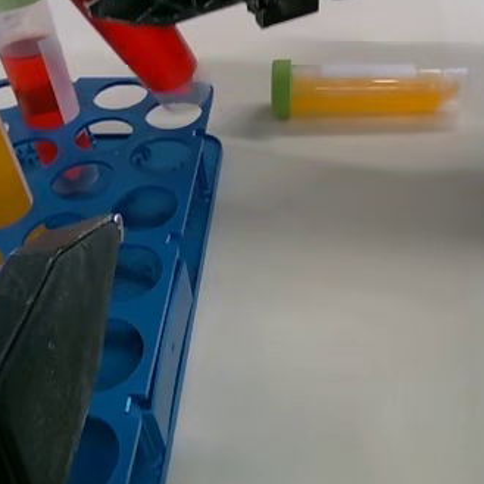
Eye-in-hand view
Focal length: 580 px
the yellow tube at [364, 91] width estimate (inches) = 1.2
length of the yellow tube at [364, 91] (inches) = 4.4
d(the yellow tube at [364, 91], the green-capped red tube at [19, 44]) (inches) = 7.4
